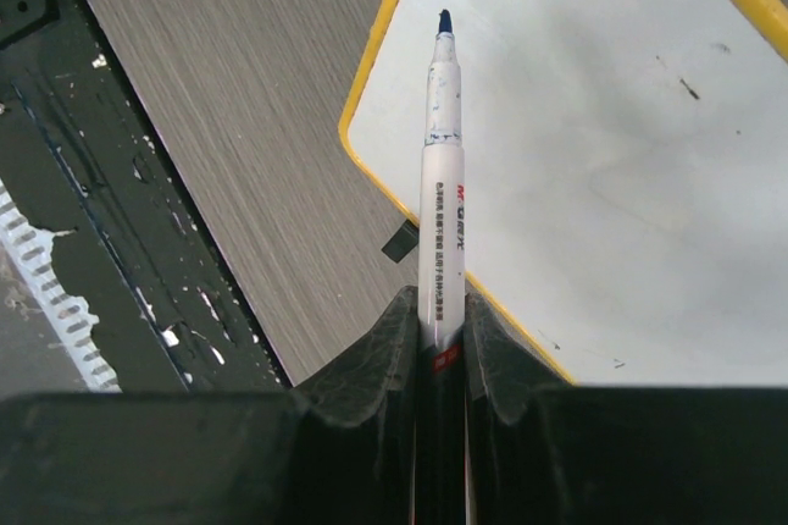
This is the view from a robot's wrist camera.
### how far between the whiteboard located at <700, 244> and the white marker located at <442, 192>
0.107m

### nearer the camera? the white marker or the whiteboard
The white marker

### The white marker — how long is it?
0.079m

